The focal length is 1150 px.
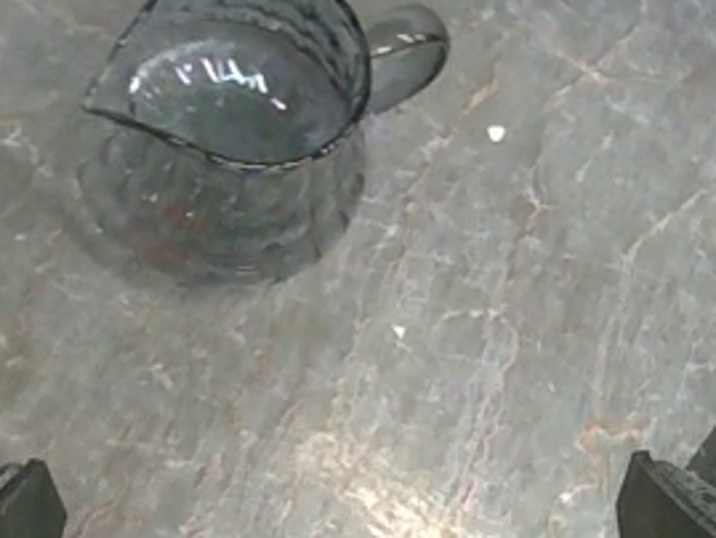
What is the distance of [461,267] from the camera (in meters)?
0.471

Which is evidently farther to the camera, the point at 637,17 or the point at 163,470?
the point at 637,17

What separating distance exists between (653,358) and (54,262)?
245 mm

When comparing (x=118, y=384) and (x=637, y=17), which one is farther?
(x=637, y=17)

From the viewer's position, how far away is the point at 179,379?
429mm

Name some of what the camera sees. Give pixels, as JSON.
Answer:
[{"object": "clear glass cup", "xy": [232, 145]}]

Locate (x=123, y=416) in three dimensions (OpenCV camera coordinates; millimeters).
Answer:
(-86, 55, 420)

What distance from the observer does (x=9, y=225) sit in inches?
16.93

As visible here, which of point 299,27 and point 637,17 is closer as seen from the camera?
point 299,27

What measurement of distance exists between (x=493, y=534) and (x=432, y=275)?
105 millimetres

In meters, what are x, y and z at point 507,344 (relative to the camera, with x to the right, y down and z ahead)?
(0.060, 0.031, 0.466)

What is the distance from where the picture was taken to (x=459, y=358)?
45.9cm

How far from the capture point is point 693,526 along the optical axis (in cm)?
11.8

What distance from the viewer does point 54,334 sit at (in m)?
0.422

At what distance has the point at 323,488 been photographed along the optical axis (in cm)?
43.1

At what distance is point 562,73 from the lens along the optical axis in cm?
50.9

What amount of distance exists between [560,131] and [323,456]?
177 millimetres

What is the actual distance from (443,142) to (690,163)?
0.378 ft
